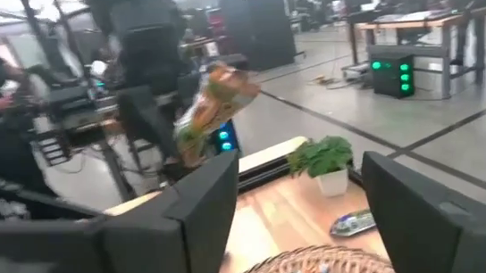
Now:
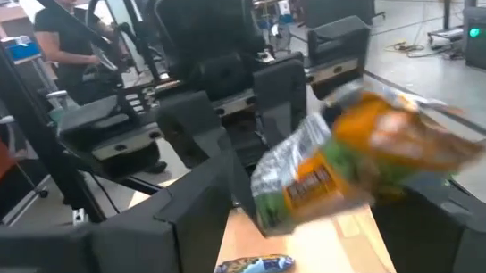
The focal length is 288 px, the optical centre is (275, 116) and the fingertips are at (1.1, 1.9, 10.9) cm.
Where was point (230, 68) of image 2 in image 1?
[164, 75]
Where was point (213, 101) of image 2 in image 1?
[153, 94]
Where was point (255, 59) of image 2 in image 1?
[180, 73]
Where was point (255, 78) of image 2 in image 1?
[178, 81]
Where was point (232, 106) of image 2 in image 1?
[163, 99]
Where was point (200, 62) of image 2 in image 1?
[145, 69]
